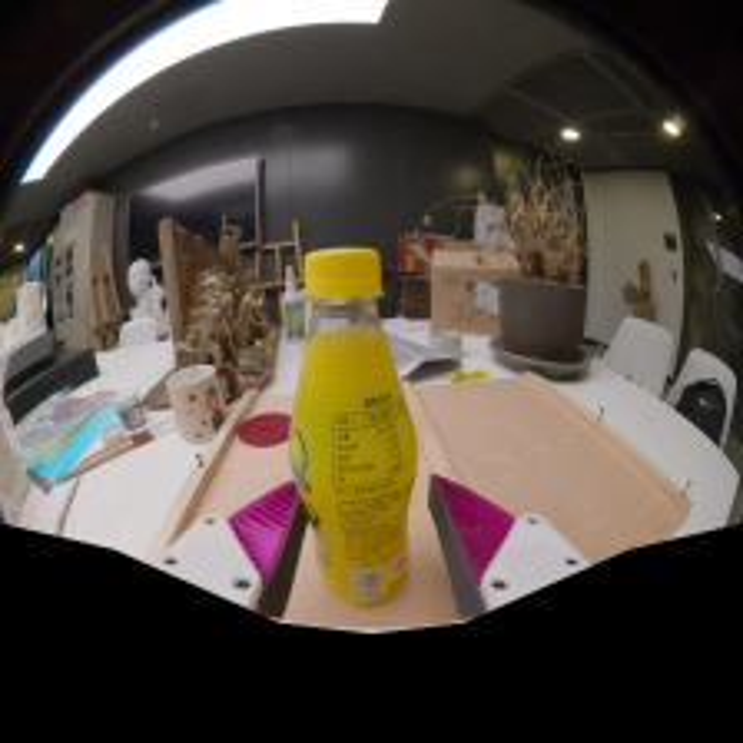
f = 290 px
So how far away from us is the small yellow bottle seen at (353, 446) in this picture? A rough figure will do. Around 11 cm.
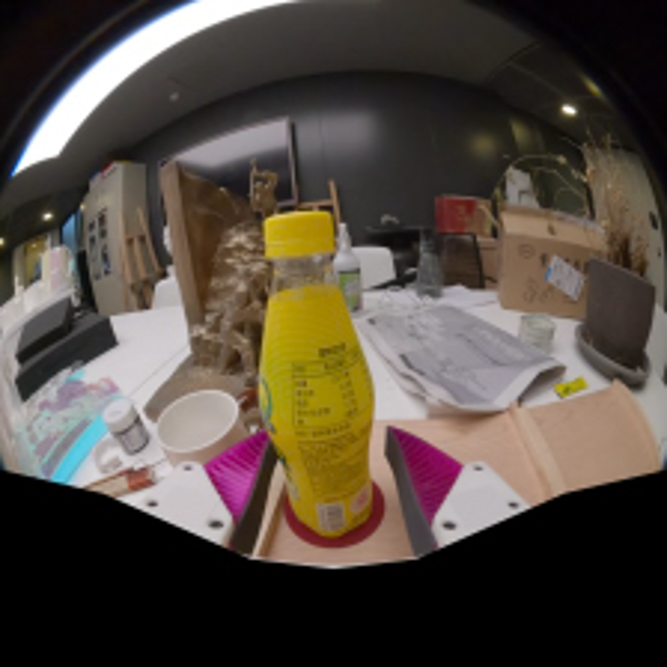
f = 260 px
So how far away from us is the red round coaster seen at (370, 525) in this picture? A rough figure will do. Around 17 cm.
